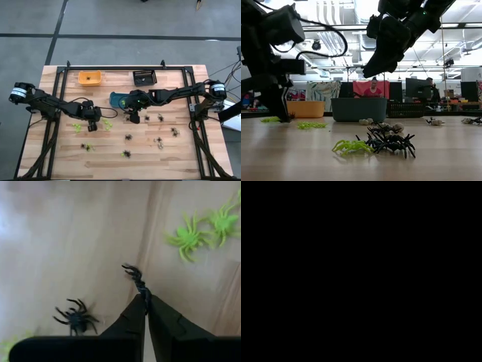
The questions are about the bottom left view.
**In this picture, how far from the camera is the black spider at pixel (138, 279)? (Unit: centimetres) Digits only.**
11.4

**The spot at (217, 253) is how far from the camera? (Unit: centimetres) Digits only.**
10.5

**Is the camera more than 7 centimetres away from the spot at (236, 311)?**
yep

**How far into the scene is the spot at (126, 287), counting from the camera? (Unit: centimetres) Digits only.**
11.6

